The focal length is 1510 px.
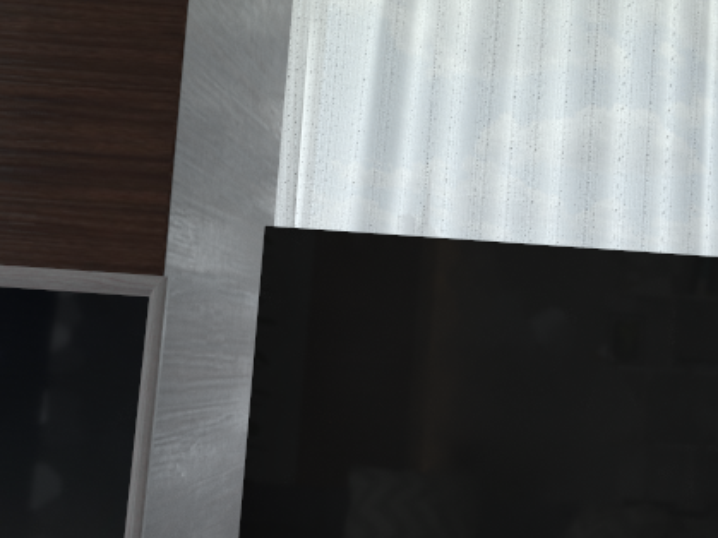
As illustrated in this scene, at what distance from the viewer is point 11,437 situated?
6.40ft

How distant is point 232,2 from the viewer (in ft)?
7.38

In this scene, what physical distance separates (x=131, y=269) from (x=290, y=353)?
256 millimetres

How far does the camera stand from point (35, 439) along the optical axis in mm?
1948

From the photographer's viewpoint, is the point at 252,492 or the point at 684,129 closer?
the point at 252,492

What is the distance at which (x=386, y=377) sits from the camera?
6.81ft

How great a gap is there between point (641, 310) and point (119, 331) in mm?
688

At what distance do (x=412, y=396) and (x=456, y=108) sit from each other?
1536 mm

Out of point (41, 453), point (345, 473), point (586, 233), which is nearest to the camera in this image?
point (41, 453)

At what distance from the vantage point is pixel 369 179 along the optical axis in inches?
134

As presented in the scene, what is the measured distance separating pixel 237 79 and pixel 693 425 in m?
0.86

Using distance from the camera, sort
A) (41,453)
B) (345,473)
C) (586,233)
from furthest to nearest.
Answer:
(586,233), (345,473), (41,453)

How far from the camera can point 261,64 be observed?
2516mm

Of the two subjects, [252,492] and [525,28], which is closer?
[252,492]

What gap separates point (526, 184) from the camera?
11.2ft

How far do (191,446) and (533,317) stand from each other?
1.73ft

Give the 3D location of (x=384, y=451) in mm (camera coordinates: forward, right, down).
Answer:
(2067, 36, 246)

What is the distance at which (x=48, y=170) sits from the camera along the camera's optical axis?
78.2 inches

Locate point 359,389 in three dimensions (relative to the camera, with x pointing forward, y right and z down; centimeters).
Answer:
(208, 0, 16)

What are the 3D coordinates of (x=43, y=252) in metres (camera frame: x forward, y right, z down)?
(1.98, -0.39, -0.02)

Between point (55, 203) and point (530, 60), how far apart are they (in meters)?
1.70

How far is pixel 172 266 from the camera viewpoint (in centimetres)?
200
